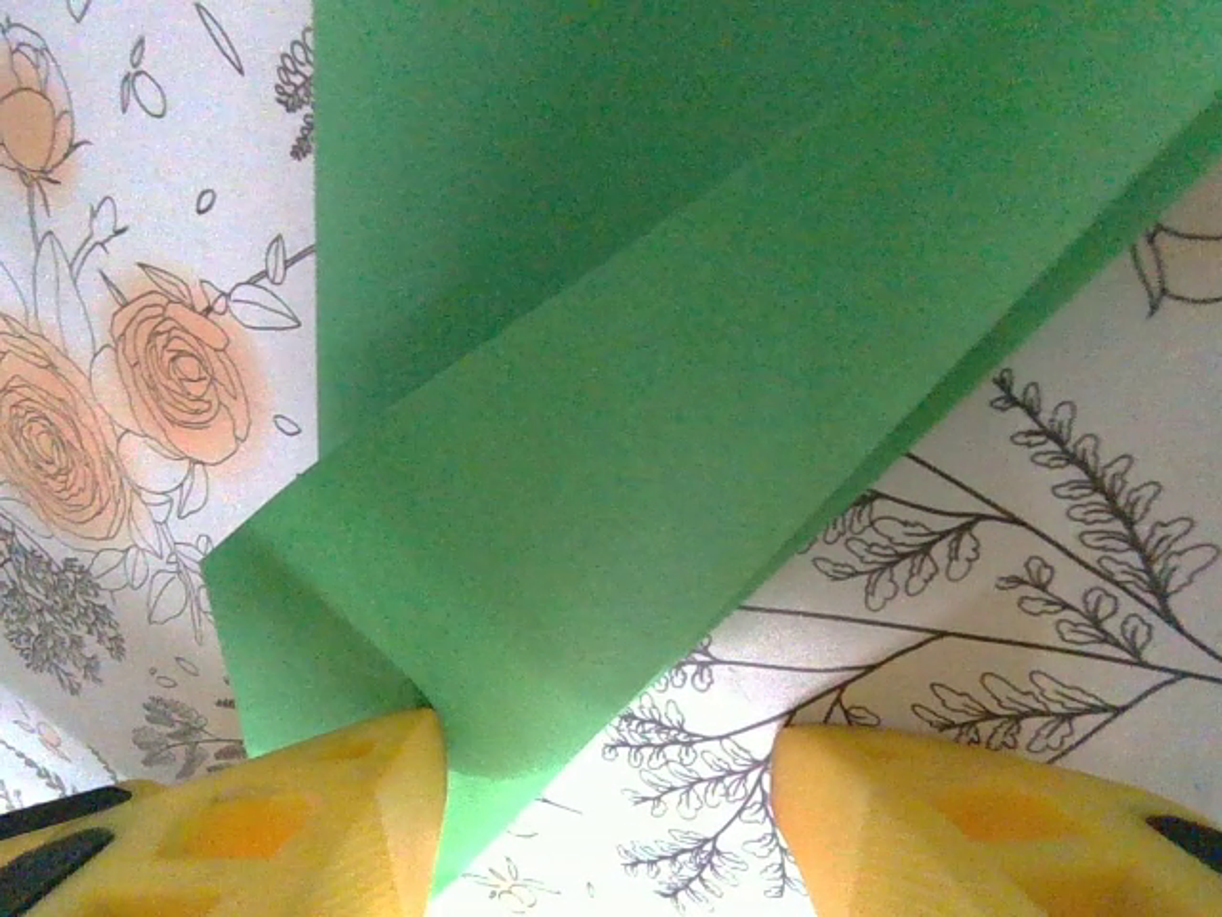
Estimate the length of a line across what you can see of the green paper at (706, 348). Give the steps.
Actual size ≈ 3.6 cm
Endpoints: (595, 229), (848, 498)
Size in the image = √((848 − 595)² + (498 − 229)²) = 369 px
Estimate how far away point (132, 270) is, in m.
0.103
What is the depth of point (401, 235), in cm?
8.2
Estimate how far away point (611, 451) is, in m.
0.077
